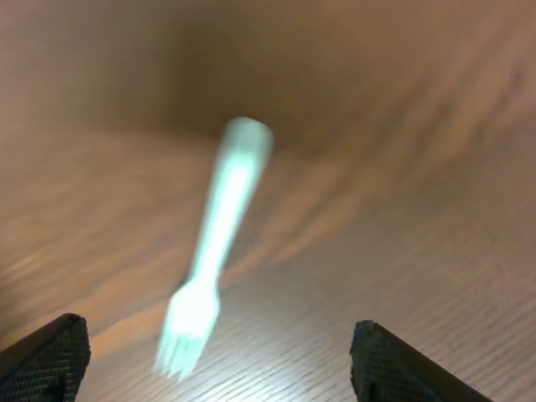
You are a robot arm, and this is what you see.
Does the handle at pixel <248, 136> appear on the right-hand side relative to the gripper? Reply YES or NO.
YES
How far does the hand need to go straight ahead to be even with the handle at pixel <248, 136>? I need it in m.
about 0.169 m
